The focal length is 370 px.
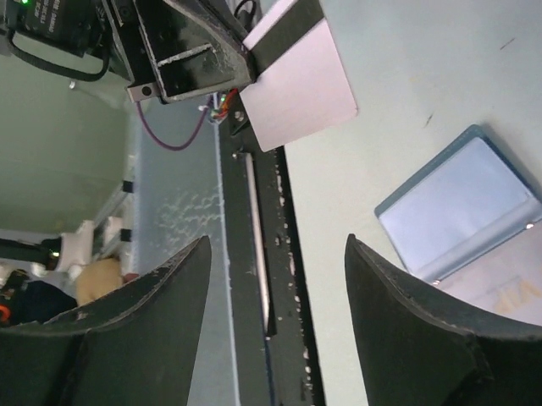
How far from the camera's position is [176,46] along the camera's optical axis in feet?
0.726

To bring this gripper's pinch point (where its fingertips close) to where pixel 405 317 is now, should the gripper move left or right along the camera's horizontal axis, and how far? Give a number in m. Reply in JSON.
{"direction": "right", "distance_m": 0.026}

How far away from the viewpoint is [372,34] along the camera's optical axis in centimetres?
35.3

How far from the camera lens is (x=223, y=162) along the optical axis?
536 mm

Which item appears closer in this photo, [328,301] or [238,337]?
[328,301]

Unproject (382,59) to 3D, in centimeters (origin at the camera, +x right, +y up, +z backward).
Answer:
(10.4, 13.4, -33.7)

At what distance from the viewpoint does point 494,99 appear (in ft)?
0.819

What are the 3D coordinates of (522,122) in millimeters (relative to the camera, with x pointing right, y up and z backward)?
(165, 53, -233)

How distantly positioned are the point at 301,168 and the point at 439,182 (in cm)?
17.0

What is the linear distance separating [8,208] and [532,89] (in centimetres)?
212.6

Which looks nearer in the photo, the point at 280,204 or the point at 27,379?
the point at 27,379

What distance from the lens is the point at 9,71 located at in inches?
51.07

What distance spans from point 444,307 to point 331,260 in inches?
10.66

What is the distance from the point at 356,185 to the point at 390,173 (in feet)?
0.125

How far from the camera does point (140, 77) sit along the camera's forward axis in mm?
236

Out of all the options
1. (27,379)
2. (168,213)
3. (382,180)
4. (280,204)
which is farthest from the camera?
(168,213)

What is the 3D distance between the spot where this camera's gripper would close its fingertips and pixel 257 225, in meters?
0.299

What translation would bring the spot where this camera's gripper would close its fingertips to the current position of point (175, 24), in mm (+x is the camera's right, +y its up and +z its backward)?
(-58, 121, -65)

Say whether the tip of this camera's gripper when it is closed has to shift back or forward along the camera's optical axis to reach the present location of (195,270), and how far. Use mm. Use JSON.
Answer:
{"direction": "back", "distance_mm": 30}

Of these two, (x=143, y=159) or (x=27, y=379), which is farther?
(x=143, y=159)

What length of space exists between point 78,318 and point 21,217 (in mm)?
2164

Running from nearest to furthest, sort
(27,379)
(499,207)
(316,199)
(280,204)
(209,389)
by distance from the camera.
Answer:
1. (27,379)
2. (499,207)
3. (316,199)
4. (280,204)
5. (209,389)

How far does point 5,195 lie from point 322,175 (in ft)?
6.120

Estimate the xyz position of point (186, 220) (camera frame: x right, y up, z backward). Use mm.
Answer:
(-138, -29, -608)

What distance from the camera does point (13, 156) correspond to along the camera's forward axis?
1.566m

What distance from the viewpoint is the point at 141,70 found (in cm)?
23.6

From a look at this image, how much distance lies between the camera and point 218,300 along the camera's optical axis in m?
0.488
